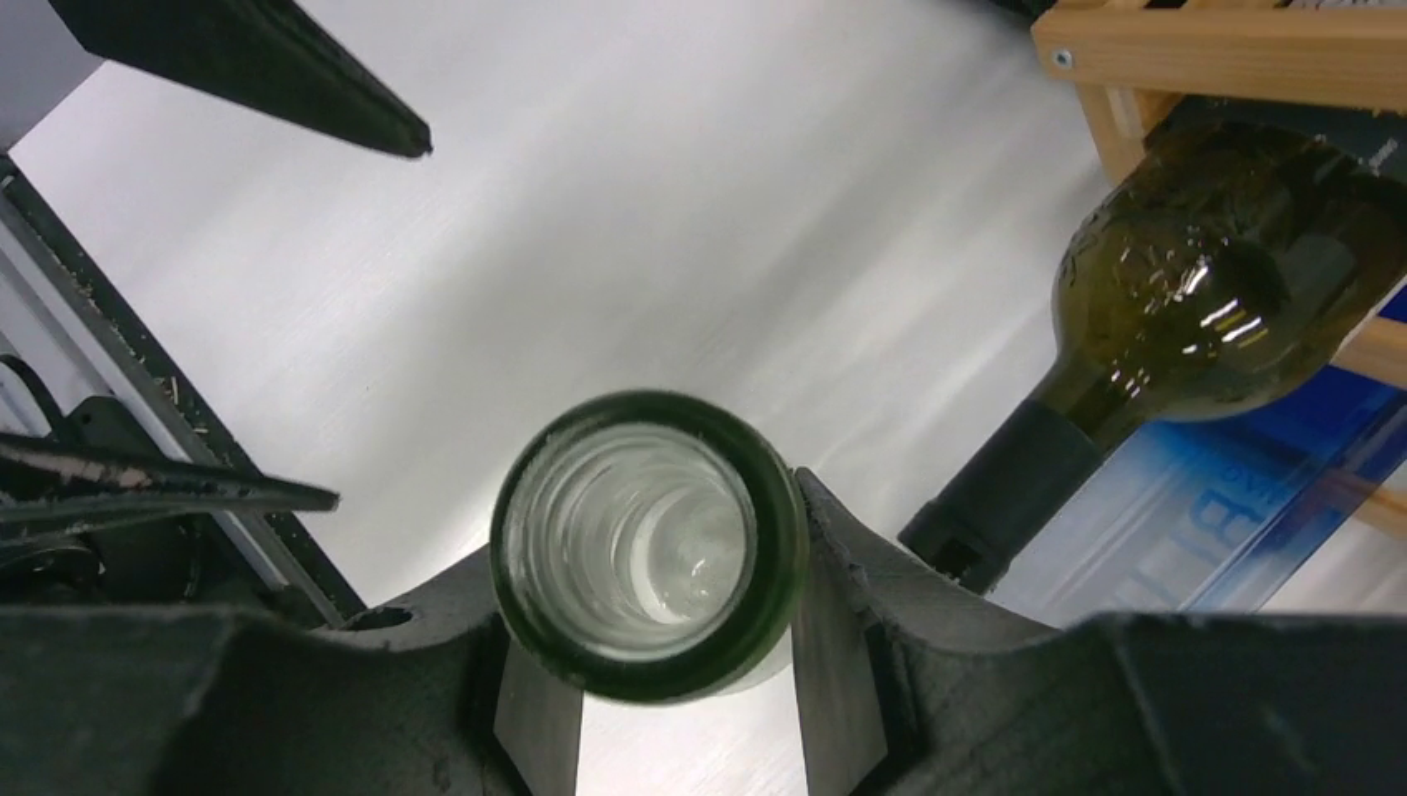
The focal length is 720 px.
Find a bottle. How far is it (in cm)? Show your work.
Location: (1233, 264)
Endpoints: (1064, 260), (1251, 408)
Size in the image = √((1251 - 1064)² + (408 - 260)²) = 238 px
Actual size ≈ 6.4 cm
Distance = focal length × actual size / size in the image = 720 × 6.4 / 238 = 19.4 cm
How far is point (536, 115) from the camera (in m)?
0.398
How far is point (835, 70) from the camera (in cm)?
38.4
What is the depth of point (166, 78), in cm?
16.2
